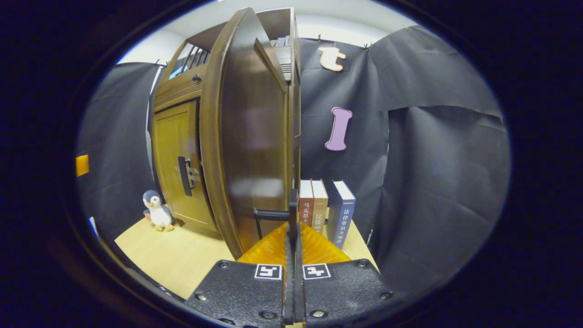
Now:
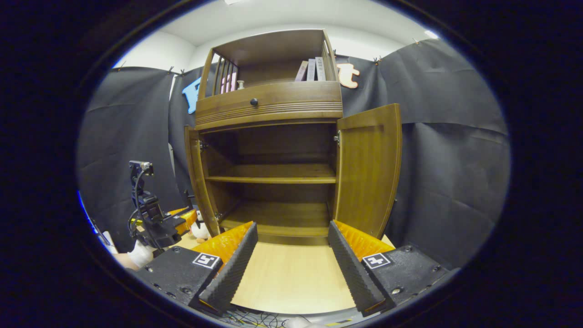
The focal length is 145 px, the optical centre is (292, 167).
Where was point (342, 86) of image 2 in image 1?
[323, 68]
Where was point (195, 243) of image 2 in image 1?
[154, 230]
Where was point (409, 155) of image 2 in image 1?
[402, 145]
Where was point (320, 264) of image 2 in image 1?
hidden
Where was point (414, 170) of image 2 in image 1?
[408, 164]
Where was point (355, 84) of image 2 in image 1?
[340, 67]
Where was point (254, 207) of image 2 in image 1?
hidden
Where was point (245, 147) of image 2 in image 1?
hidden
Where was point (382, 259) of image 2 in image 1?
on the gripper
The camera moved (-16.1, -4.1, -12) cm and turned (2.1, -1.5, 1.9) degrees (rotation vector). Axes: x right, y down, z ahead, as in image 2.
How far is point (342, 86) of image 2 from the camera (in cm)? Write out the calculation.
Match in image 1: (323, 68)
Lens distortion: too large to triangulate
Depth by eye ≈ 88.8 cm
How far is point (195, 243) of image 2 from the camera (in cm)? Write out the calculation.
Match in image 1: (154, 230)
Lens distortion: too large to triangulate
Depth by eye ≈ 52.5 cm
